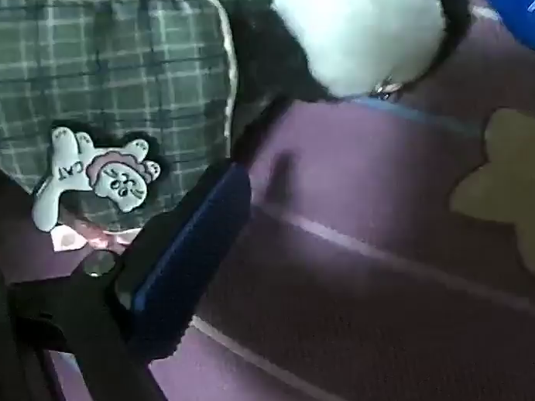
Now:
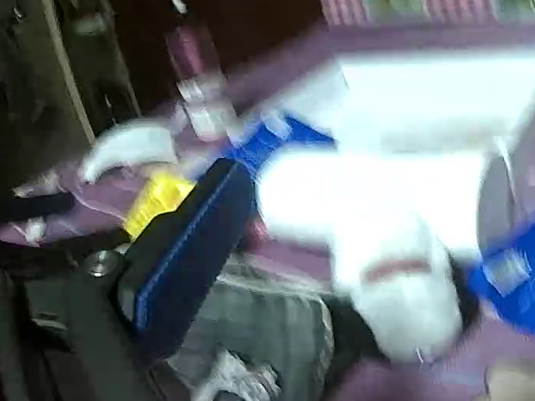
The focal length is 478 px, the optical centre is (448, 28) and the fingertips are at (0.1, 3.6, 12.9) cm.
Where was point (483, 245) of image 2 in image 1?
out of view
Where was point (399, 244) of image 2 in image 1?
out of view
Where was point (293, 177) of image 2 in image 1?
out of view
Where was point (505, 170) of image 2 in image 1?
out of view
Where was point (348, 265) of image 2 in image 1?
out of view
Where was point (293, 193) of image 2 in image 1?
out of view
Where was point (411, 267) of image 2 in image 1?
out of view
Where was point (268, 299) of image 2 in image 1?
[119, 10]
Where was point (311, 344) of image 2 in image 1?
[201, 82]
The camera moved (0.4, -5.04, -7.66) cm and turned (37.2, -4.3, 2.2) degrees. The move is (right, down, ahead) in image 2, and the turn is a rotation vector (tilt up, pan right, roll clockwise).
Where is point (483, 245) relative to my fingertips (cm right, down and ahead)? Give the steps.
In image 1: out of view, so can't triangulate
Estimated depth: about 22.7 cm
Right of the camera: about 1.8 cm
Down from the camera: about 11.2 cm
From the fingertips = (right, down, depth) - fingertips = (1.8, 11.2, 22.7) - (0.1, 3.6, 12.9) = (1.7, 7.6, 9.8) cm
Is that point where the fingertips would close? no
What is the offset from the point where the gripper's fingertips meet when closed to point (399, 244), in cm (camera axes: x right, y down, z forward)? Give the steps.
In image 1: out of view, so can't triangulate
Estimated depth: about 20.1 cm
Right of the camera: about -2.2 cm
Down from the camera: about 9.9 cm
From the fingertips = (right, down, depth) - fingertips = (-2.2, 9.9, 20.1) - (0.1, 3.6, 12.9) = (-2.3, 6.3, 7.2) cm
Is that point where the fingertips would close? no
